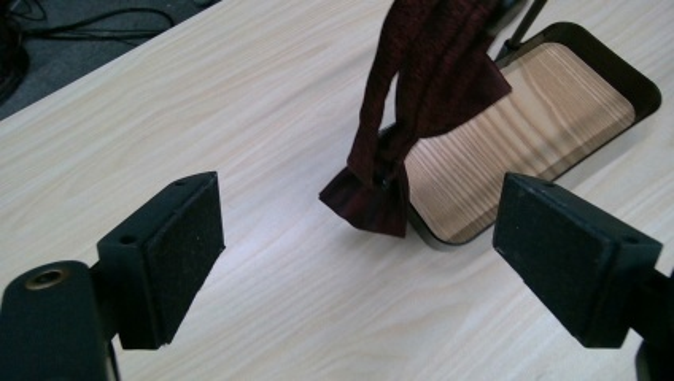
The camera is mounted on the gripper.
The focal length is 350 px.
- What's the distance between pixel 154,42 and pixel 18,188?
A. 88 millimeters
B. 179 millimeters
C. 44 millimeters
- B.
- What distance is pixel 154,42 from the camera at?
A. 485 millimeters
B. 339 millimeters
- B.
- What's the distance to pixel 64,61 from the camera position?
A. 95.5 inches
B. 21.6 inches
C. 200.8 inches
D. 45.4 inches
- D.
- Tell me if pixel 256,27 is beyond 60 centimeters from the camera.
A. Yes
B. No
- B.
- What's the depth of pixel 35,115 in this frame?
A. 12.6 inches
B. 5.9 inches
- A.
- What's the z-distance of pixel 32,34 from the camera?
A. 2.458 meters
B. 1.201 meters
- B.
